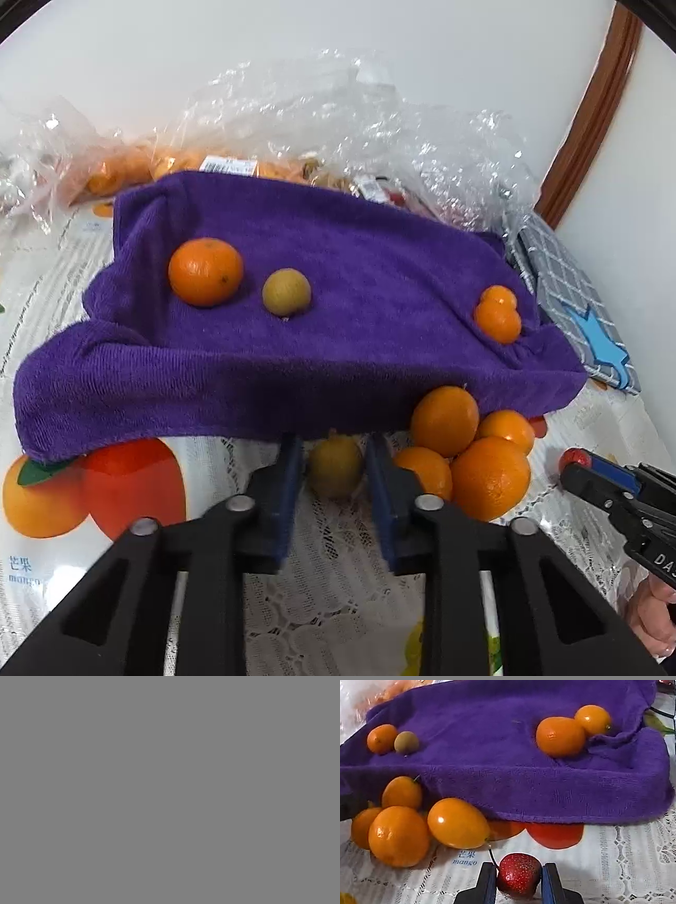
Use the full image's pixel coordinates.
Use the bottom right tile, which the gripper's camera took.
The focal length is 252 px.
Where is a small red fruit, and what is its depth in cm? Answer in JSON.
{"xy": [519, 877], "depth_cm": 11.1}
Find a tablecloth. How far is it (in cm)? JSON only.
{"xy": [656, 879], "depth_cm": 12.4}
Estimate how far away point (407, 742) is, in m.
0.249
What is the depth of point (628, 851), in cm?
14.2
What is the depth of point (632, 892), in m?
0.123
